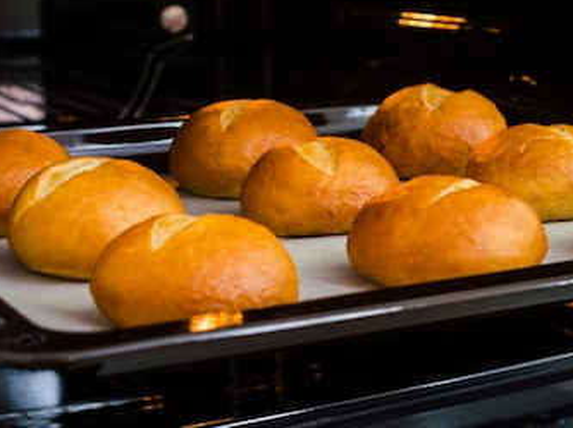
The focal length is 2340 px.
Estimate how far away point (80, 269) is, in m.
1.135
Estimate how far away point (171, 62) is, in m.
1.552
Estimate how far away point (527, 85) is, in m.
1.433
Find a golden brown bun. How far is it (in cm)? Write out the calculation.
Pixel: (191, 270)
Edge pixels: (90, 281), (293, 262)
Apparent size = sqrt((293 - 90)**2 + (281 - 262)**2) = 204 px
Real size ~ 9.3 cm
Depth = focal length * real size / apparent size = 2340 * 9.3 / 204 = 106.7 cm
